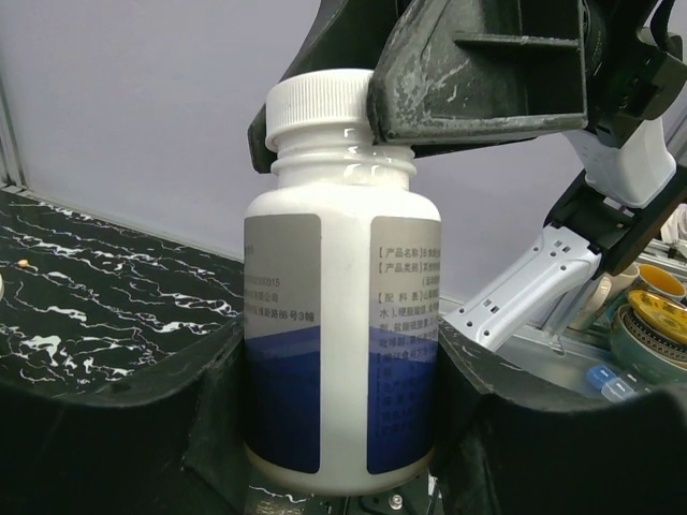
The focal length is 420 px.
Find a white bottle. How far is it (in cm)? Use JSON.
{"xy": [341, 241], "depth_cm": 8.7}
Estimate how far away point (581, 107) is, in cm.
12.1
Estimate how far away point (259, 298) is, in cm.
9.6
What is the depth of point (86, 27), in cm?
61.4
